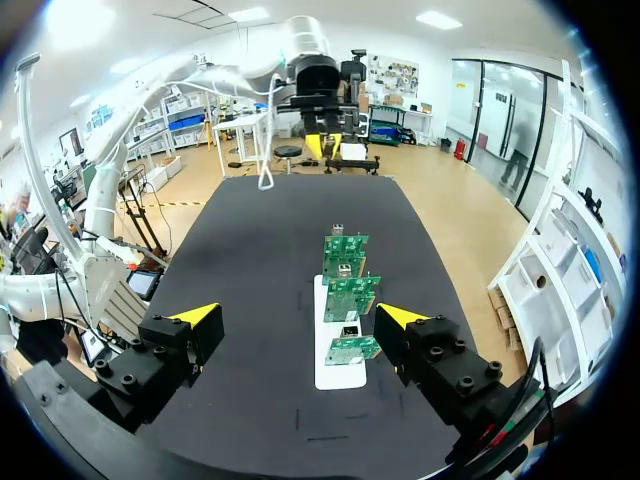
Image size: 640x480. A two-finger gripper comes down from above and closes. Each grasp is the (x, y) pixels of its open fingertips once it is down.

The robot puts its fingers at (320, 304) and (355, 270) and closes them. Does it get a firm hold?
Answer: Yes

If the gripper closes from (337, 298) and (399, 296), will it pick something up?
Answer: No

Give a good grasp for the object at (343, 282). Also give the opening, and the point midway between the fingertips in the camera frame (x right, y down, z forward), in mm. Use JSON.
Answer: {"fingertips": [[320, 288], [382, 284]], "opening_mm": 82, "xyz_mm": [58, 68, 262]}

